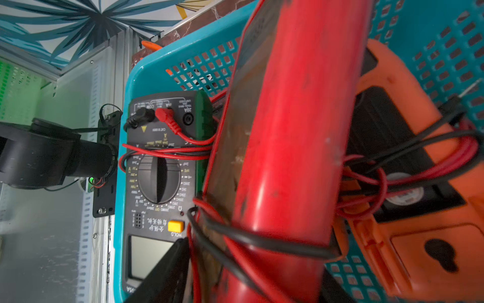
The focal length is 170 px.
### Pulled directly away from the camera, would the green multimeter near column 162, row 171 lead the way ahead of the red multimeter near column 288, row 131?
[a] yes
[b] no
a

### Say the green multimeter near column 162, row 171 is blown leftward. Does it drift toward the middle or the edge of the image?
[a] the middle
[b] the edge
b

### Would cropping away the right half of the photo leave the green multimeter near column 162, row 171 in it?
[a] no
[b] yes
b

